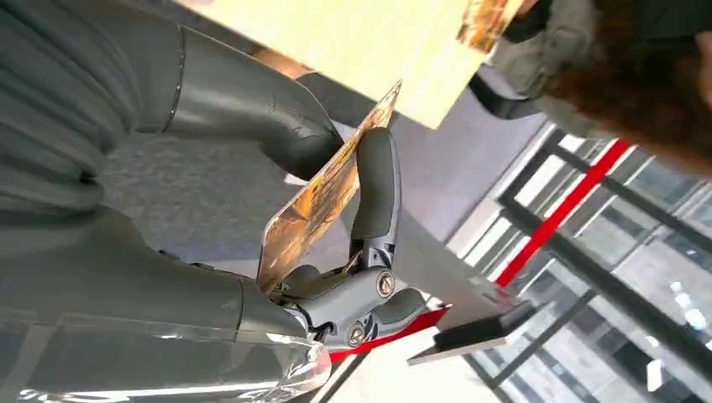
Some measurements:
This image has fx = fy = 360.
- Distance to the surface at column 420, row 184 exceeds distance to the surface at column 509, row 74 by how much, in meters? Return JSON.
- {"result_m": 1.61}
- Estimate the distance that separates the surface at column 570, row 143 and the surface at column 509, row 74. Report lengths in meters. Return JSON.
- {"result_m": 2.94}
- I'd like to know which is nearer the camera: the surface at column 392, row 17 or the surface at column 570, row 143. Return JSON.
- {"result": "surface at column 392, row 17"}
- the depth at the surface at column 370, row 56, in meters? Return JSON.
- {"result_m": 0.44}
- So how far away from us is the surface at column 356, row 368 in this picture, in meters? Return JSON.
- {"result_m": 3.26}
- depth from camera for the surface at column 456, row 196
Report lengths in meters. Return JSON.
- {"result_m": 2.98}
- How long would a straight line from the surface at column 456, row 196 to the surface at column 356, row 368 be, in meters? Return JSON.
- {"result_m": 1.76}
